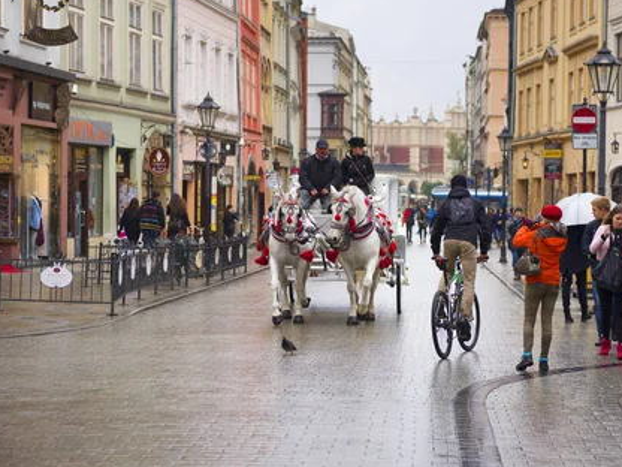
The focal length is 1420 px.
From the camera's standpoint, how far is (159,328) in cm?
1858

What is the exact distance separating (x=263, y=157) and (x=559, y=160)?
3044 centimetres

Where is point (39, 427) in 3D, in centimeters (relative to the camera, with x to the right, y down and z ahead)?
(-192, 137, 1016)

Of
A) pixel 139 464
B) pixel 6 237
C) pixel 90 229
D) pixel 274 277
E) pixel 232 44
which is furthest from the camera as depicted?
pixel 232 44

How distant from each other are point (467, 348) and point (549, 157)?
19.3 metres

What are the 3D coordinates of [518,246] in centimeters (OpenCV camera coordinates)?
(209, 13, 1428)

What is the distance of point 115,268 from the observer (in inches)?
839

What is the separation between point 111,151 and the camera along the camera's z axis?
3889 centimetres

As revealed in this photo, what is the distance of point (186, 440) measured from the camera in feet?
31.5

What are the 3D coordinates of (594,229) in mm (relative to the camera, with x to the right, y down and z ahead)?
(3667, -48, 18303)

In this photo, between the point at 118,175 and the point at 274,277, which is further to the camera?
the point at 118,175

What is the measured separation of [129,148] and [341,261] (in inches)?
879

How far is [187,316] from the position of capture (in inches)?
812

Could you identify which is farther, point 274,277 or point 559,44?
point 559,44

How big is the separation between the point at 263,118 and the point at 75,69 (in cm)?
3131

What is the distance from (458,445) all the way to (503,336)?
8663 mm

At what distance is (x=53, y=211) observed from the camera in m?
34.5

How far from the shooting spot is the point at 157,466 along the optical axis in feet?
28.4

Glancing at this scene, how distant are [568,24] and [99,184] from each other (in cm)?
2270

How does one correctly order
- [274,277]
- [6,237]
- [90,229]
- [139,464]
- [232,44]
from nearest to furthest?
[139,464], [274,277], [6,237], [90,229], [232,44]

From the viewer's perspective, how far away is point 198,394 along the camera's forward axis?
1197 centimetres

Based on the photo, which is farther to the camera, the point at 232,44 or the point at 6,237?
the point at 232,44

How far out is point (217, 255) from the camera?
1211 inches
